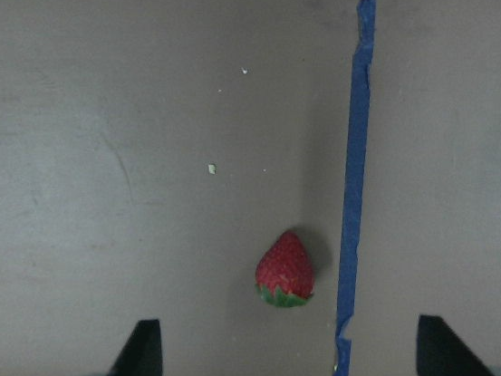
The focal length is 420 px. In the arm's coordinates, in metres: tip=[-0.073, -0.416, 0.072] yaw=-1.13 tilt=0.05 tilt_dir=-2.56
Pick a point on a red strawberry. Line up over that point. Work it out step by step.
Red strawberry: pixel (284, 275)
Spot straight below the gripper: (280, 283)
Gap right in the picture: about 0.003 m
Gap up in the picture: about 0.003 m
Picture right, in the arm's axes = (cos(yaw), sin(yaw)) = (cos(-1.13), sin(-1.13)) = (0.427, -0.904)
Picture up, in the arm's axes = (-sin(yaw), cos(yaw)) = (0.904, 0.427)
Move = gap right * picture right + gap up * picture up = 0.003 * (0.427, -0.904) + 0.003 * (0.904, 0.427) = (0.004, -0.001) m
New position = tip + move = (-0.073, -0.416) + (0.004, -0.001) = (-0.069, -0.417) m
Length of the move = sqrt(0.004^2 + (-0.001)^2) = 0.004 m
Lined up before the move (within 0.02 m)? 0.004 < 0.02, so yes
